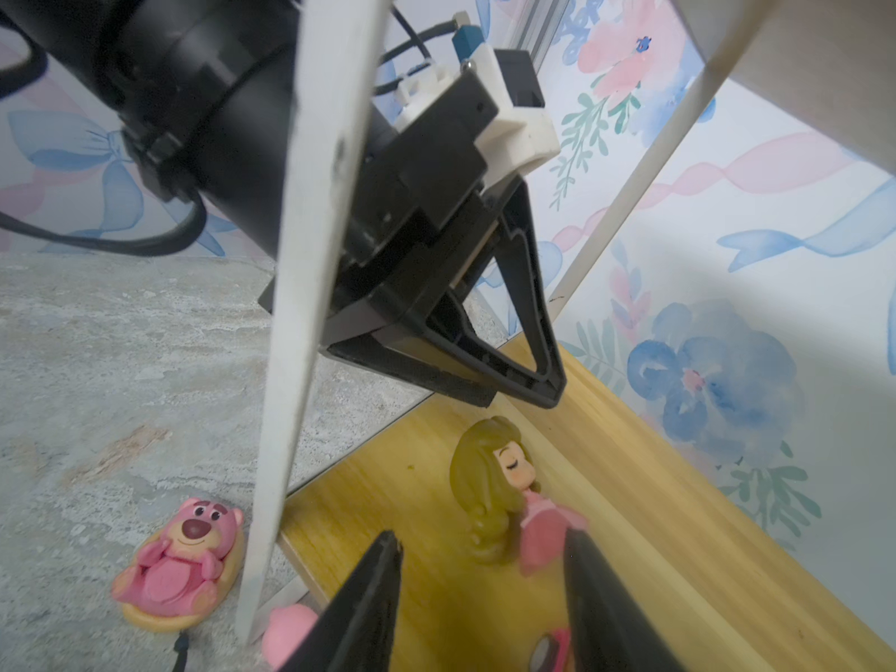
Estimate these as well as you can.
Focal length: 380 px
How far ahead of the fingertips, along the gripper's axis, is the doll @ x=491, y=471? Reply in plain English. Roughly 4.3 centimeters.
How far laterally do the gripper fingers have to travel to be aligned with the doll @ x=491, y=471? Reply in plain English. Something like 0.5 centimeters right.
